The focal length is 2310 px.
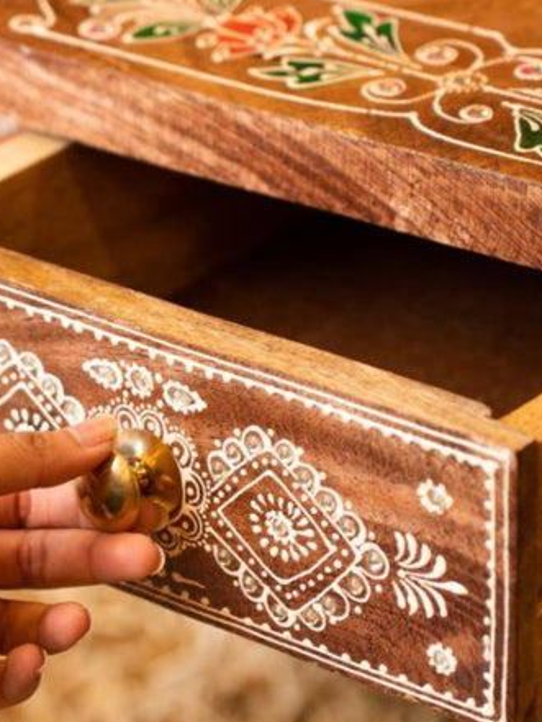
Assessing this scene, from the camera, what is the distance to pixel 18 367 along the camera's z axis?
0.77m

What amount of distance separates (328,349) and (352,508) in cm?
20

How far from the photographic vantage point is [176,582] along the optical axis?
30.5 inches

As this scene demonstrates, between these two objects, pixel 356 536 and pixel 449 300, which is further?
pixel 449 300

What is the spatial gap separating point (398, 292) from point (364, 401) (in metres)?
0.26

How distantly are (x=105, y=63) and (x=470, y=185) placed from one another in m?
0.16

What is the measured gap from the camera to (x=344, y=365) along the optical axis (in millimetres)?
705

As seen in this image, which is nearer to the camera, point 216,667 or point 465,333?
point 465,333

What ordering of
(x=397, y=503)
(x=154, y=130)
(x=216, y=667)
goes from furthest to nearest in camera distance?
1. (x=216, y=667)
2. (x=154, y=130)
3. (x=397, y=503)

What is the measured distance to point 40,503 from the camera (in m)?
0.82

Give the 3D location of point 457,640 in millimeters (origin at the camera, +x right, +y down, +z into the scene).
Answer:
(56, 85, 705)

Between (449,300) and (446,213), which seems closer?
(446,213)

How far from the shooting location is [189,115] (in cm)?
83

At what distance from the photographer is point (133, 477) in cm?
75

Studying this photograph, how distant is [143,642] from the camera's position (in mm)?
1598

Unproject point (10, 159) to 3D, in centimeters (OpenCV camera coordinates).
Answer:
(-10, -8, 87)

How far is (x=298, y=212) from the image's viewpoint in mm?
1004

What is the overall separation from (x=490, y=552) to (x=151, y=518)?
0.43 feet

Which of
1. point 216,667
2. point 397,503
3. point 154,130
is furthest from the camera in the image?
point 216,667

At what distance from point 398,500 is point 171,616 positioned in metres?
0.93

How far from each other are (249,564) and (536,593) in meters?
0.10

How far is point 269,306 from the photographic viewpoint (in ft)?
3.08

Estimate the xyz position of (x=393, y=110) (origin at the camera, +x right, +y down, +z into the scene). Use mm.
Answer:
(43, -87, 806)
